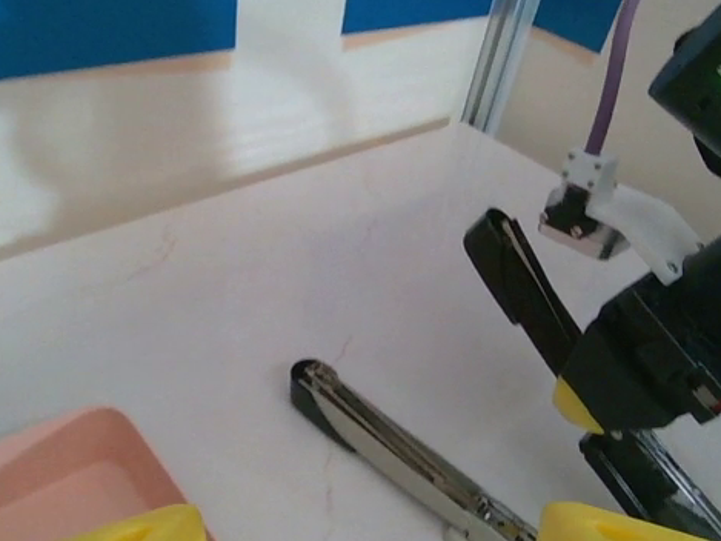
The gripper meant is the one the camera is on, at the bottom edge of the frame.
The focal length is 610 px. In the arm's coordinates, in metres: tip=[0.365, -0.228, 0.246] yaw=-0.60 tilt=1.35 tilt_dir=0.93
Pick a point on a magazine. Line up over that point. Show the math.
Magazine: pixel (408, 457)
Where the gripper would land: below the picture
Gap right in the picture ~ 0.055 m
Gap up in the picture ~ 0.171 m
Picture right, in the arm's axes = (cos(yaw), sin(yaw)) = (cos(-0.60), sin(-0.60)) = (0.825, -0.565)
Picture up, in the arm's axes = (-sin(yaw), cos(yaw)) = (0.565, 0.825)
Move = gap right * picture right + gap up * picture up = 0.055 * (0.825, -0.565) + 0.171 * (0.565, 0.825) = (0.142, 0.110) m
Goal = tip + move = (0.365, -0.228) + (0.142, 0.110) = (0.507, -0.118) m
Distance to move = sqrt(0.142**2 + 0.110**2) = 0.180 m
Lined up before the move (within 0.02 m)? 0.180 >= 0.02, so no
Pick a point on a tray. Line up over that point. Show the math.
Tray: pixel (51, 483)
Where the gripper would land: below the picture
Gap right in the picture ~ -0.140 m
Gap up in the picture ~ 0.145 m
Picture right, in the arm's axes = (cos(yaw), sin(yaw)) = (cos(-0.60), sin(-0.60)) = (0.825, -0.565)
Picture up, in the arm's axes = (-sin(yaw), cos(yaw)) = (0.565, 0.825)
Move = gap right * picture right + gap up * picture up = -0.140 * (0.825, -0.565) + 0.145 * (0.565, 0.825) = (-0.034, 0.199) m
Goal = tip + move = (0.365, -0.228) + (-0.034, 0.199) = (0.331, -0.029) m
Distance to move = sqrt((-0.034)**2 + 0.199**2) = 0.202 m
Lined up before the move (within 0.02 m)? 0.202 >= 0.02, so no
